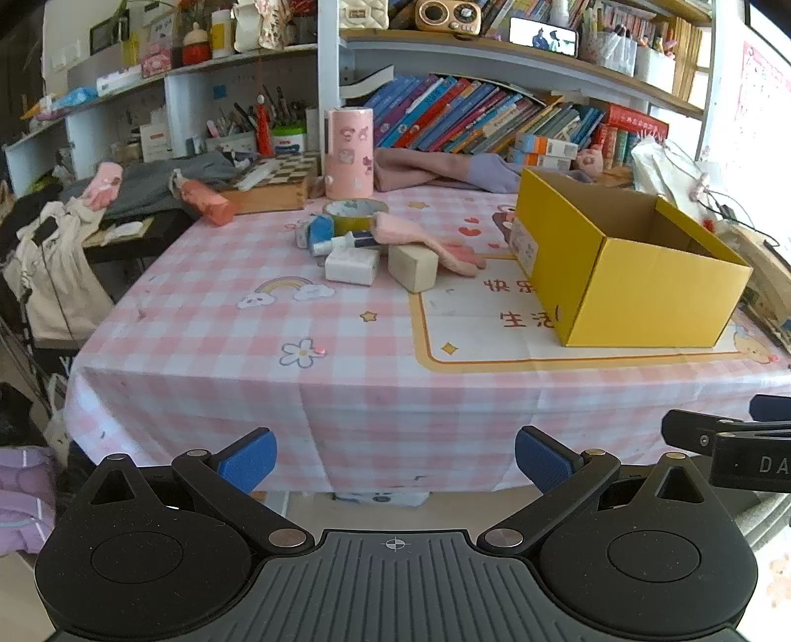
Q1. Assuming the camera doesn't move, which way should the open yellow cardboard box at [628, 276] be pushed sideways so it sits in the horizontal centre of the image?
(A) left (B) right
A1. (A)

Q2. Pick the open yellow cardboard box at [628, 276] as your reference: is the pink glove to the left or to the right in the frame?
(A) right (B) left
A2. (B)

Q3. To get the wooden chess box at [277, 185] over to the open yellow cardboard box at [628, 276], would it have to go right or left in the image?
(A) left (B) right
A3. (B)

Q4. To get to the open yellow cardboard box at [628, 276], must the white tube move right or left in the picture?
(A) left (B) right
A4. (B)

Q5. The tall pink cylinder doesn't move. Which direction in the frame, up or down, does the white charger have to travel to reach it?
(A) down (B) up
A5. (B)

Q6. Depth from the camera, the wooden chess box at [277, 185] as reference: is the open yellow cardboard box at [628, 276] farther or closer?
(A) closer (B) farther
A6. (A)

